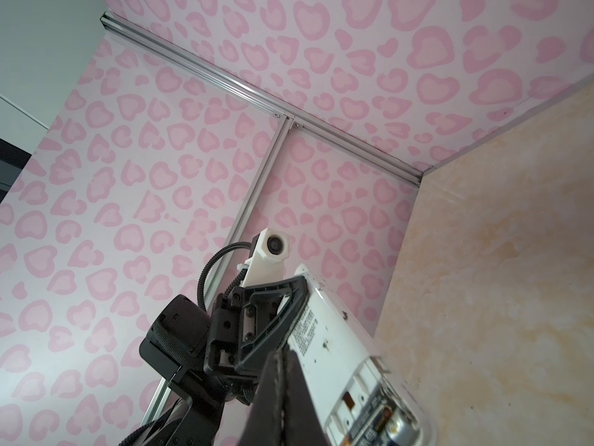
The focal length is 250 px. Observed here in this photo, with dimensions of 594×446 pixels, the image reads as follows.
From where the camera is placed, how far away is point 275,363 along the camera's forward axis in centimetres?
7.9

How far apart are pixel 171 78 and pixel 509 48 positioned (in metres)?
0.741

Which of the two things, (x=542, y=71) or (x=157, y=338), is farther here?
(x=542, y=71)

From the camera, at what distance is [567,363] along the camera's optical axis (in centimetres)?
25.8

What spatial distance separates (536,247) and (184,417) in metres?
0.445

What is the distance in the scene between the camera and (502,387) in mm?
301

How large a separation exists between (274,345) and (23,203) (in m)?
0.773

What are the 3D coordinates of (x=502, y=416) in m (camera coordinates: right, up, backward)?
(0.224, -0.198, -0.289)

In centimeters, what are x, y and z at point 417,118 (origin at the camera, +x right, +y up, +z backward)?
(26.3, 21.7, -57.3)

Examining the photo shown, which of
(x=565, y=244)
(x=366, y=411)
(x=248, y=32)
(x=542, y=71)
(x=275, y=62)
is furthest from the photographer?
(x=275, y=62)

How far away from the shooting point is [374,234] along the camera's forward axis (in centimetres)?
71.2

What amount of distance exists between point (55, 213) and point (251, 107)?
0.567 metres

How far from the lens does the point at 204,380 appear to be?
0.886ft

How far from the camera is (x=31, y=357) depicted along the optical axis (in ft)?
1.711

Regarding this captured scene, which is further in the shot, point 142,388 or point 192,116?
point 192,116

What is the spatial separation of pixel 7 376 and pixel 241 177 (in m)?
0.675

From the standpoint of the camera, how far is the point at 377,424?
11.5cm

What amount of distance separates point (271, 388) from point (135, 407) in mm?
692

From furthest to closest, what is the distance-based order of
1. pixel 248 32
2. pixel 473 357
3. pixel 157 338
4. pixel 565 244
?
pixel 248 32 > pixel 473 357 > pixel 565 244 > pixel 157 338

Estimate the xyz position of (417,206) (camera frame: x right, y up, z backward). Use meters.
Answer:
(0.295, 0.037, -0.642)

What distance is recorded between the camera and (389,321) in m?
0.552

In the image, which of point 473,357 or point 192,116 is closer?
point 473,357

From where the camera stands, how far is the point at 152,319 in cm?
57.9
